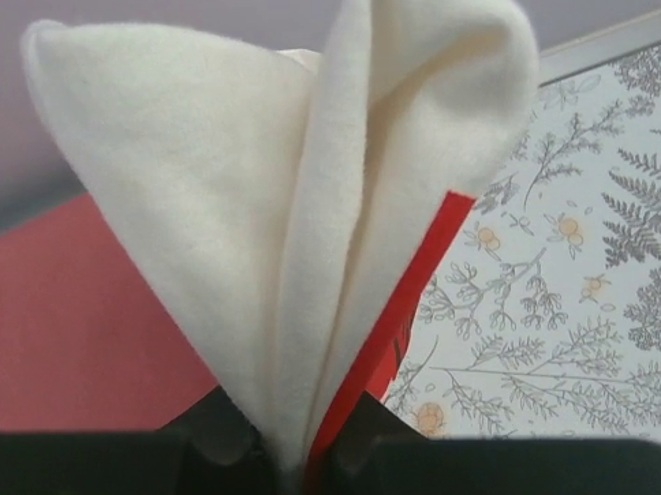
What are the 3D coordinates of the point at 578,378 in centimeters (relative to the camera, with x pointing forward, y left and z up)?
(35.7, -16.3, -8.7)

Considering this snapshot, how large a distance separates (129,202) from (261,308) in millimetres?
25

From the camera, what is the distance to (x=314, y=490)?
0.257ft

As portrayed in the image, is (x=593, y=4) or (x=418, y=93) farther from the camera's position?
(x=593, y=4)

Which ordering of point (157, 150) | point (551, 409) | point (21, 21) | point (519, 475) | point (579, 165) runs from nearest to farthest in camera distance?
1. point (519, 475)
2. point (157, 150)
3. point (21, 21)
4. point (551, 409)
5. point (579, 165)

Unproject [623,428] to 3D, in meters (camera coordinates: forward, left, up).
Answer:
(0.347, -0.189, -0.117)

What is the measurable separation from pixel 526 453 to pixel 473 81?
60mm

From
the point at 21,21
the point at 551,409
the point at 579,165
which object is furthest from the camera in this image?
the point at 579,165

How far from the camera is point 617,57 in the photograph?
1.381ft

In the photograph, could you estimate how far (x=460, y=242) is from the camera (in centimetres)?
38.6

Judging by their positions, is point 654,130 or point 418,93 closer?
point 418,93

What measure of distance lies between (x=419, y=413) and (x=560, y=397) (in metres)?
0.093

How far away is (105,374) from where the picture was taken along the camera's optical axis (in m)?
0.323

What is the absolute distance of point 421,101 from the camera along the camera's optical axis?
0.258ft

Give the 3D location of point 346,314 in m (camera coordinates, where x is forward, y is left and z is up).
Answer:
(0.078, -0.002, -0.010)

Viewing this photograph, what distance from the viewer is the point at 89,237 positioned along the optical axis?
34.7 centimetres

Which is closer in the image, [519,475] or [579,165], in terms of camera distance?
[519,475]

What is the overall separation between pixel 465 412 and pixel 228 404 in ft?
0.971

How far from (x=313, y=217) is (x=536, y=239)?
343mm

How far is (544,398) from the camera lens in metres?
0.354

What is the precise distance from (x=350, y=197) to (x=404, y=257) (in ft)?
0.038

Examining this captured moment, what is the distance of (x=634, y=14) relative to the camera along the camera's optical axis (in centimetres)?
43.0

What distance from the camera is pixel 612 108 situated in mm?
409
